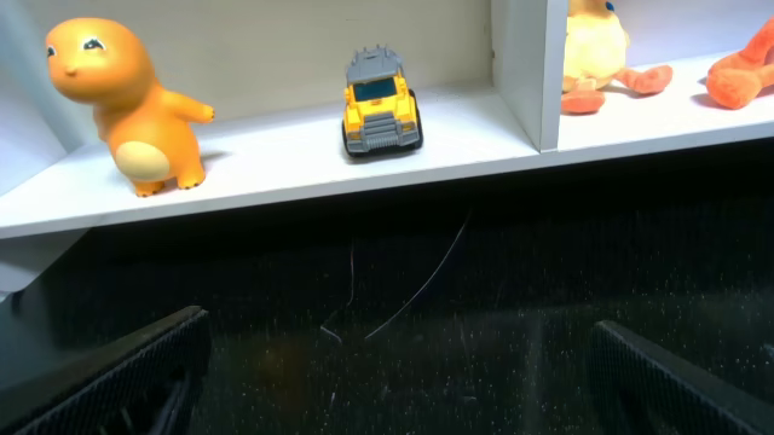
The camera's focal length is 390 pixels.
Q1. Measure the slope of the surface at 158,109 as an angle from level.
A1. 74°

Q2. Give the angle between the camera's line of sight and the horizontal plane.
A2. 35°

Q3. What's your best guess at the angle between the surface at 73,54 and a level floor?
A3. 57°

